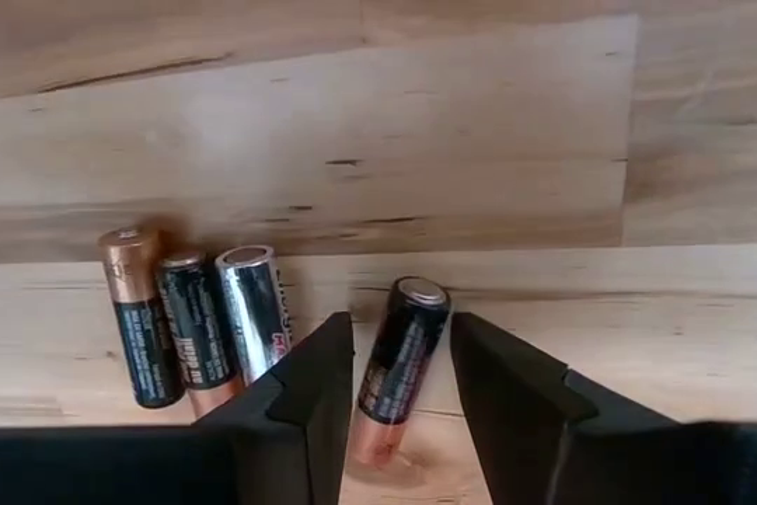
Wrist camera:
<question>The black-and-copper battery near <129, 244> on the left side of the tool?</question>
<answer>yep</answer>
